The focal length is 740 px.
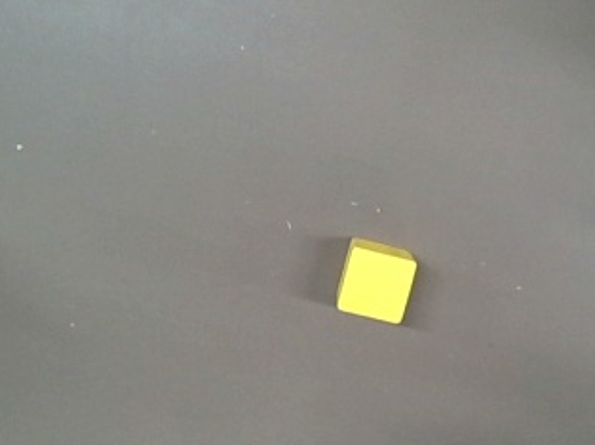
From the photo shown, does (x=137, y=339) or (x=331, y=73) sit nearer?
(x=331, y=73)

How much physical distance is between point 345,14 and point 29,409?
411 mm

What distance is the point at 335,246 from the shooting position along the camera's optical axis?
0.596 metres

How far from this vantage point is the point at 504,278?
0.588 m

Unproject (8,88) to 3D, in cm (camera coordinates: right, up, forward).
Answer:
(-22.3, 10.5, 60.0)

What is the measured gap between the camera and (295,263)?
60.0cm

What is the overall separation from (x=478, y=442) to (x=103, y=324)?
32.4 centimetres

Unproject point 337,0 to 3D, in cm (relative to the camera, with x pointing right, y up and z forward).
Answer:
(3.2, 17.2, 57.1)

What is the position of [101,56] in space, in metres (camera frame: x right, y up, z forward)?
(-0.150, 0.129, 0.591)

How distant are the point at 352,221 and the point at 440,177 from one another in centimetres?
7.8

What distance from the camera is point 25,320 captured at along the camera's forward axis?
623 mm

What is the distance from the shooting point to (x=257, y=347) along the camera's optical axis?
0.611 m

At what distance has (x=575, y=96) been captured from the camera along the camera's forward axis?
565 mm

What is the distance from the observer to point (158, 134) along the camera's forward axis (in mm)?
595

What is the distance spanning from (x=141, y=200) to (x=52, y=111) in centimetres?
9.7

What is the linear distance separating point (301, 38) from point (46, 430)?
0.382 m

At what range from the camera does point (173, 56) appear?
58.6 cm

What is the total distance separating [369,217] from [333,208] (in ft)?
0.098

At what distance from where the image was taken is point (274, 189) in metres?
0.593
